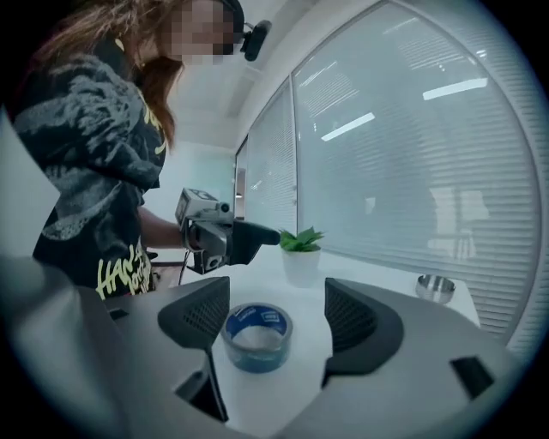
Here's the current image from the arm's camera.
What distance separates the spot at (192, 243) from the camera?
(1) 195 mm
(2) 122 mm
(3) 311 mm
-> (1)
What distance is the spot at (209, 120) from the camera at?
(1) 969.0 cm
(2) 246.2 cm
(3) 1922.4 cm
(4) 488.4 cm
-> (2)
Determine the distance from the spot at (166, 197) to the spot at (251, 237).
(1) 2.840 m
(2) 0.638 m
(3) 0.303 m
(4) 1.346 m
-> (1)
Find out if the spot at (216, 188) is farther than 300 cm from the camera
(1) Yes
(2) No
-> (2)
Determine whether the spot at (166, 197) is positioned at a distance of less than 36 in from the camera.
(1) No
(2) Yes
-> (1)
